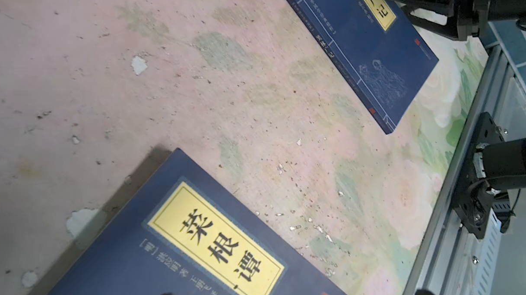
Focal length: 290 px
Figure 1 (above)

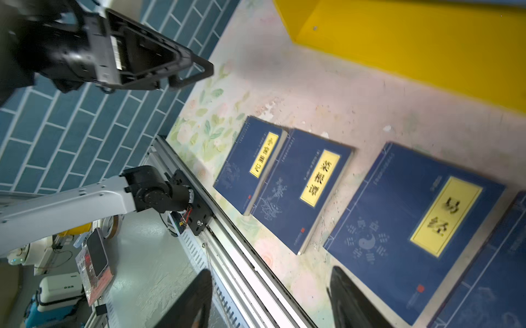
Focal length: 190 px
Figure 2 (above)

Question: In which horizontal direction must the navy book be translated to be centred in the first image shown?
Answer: left

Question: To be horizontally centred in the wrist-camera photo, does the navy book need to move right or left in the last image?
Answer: left

